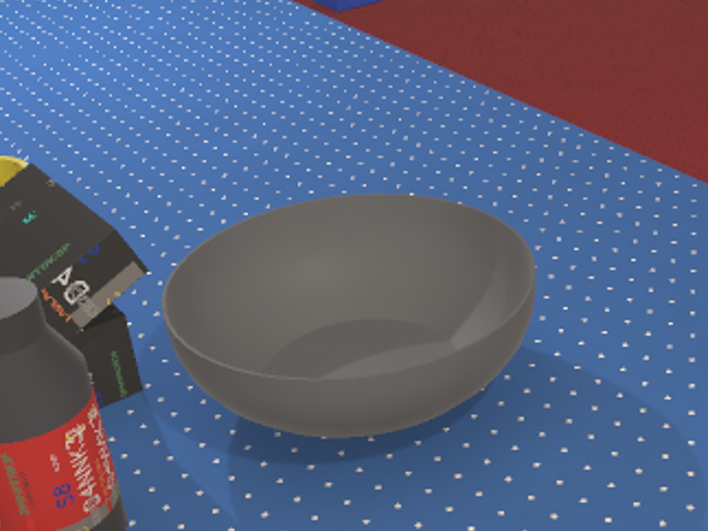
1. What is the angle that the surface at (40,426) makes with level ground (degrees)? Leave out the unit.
90
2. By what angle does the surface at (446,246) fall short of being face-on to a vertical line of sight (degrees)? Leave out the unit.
67
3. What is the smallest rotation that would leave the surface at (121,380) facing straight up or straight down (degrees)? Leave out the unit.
90
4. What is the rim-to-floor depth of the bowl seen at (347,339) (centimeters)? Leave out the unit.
4.8
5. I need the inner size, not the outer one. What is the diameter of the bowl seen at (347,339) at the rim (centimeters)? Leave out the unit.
15.0
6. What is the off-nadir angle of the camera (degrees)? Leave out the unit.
62
